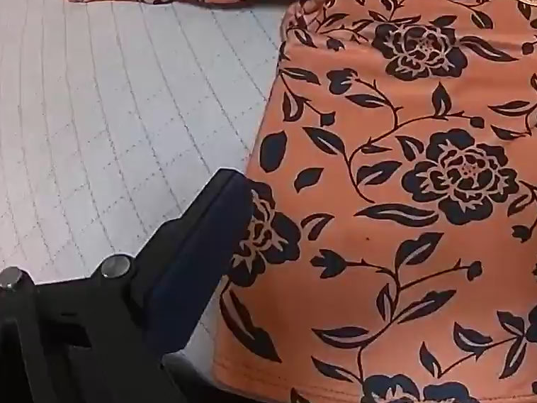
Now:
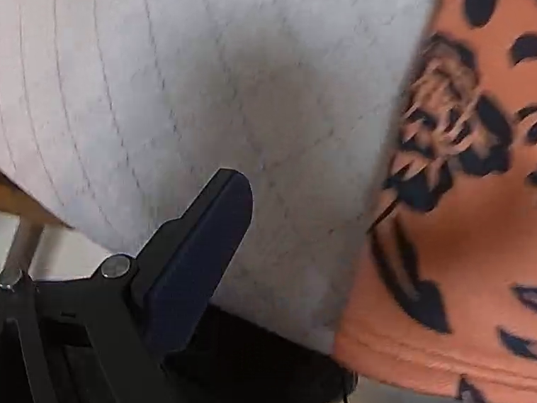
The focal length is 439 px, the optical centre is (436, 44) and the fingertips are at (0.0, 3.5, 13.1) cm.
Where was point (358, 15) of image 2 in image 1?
[208, 172]
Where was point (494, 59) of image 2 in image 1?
[284, 190]
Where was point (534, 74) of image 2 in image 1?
[312, 194]
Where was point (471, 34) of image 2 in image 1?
[267, 176]
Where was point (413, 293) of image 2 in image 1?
[250, 336]
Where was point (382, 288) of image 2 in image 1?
[230, 333]
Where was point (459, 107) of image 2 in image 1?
[262, 223]
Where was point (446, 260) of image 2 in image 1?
[267, 315]
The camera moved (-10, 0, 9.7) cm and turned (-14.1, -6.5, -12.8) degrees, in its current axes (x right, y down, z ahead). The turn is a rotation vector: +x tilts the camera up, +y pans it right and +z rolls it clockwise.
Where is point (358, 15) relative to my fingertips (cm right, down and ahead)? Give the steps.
Same point in image 1: (208, 172)
Lens distortion: too large to triangulate
Depth by eye: about 19.6 cm
Right of the camera = (x - centre x) * depth / focal length = (358 - 436) * 19.6 / 439 = -3.5 cm
Down from the camera = (y - centre y) * depth / focal length = (15 - 44) * 19.6 / 439 = -1.3 cm
From the fingertips = (right, down, depth) - fingertips = (-3.5, -1.3, 19.6) - (0.0, 3.5, 13.1) = (-3.5, -4.8, 6.5) cm
Would closing now pinch that exact spot? no
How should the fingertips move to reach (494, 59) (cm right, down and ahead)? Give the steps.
Same point in image 1: (284, 190)
Lens distortion: too large to triangulate
Depth by eye: about 18.0 cm
Right of the camera = (x - centre x) * depth / focal length = (494 - 436) * 18.0 / 439 = 2.4 cm
Down from the camera = (y - centre y) * depth / focal length = (59 - 44) * 18.0 / 439 = 0.6 cm
From the fingertips = (right, down, depth) - fingertips = (2.4, 0.6, 18.0) - (0.0, 3.5, 13.1) = (2.4, -2.9, 4.9) cm
Would closing now pinch that exact spot? no
